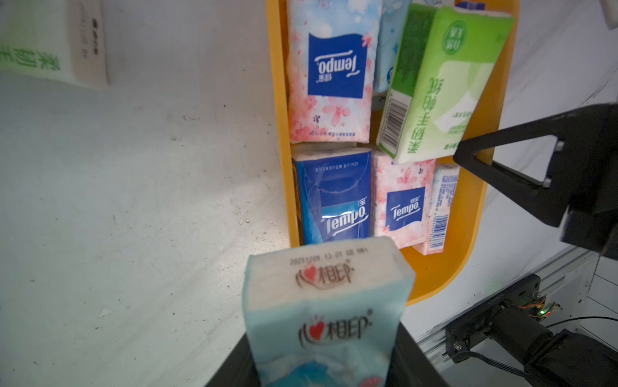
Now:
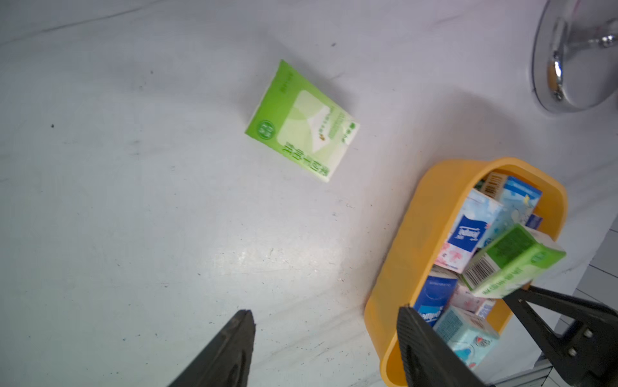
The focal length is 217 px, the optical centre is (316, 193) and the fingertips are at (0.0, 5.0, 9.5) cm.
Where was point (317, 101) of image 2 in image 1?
out of view
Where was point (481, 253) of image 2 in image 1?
[388, 96]
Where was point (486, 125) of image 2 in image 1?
out of view
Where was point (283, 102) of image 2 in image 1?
out of view
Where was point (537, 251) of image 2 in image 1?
[445, 25]
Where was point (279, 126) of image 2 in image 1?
out of view
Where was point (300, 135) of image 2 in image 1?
out of view
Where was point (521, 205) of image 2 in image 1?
out of view
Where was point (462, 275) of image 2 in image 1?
[377, 141]
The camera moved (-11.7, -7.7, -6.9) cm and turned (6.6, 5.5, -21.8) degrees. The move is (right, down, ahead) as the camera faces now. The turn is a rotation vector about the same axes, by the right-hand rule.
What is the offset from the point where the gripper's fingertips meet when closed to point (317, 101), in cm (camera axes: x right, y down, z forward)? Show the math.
Same point in image 1: out of view, so can't triangulate
Depth ≈ 15.0 cm
Right of the camera ≈ 0.1 cm
Down from the camera ≈ -6.0 cm
Offset = (right, down, depth) - fingertips = (0.1, -6.0, 15.0) - (0.0, 5.0, 9.5) = (0.1, -11.0, 5.5) cm
Between the fingers? no
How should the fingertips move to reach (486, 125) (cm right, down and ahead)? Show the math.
Same point in image 1: out of view, so can't triangulate
Depth ≈ 24.2 cm
Right of the camera ≈ 19.0 cm
Down from the camera ≈ -7.0 cm
Offset = (right, down, depth) - fingertips = (19.0, -7.0, 24.2) - (0.0, 5.0, 9.5) = (19.0, -12.0, 14.7) cm
Between the fingers? no
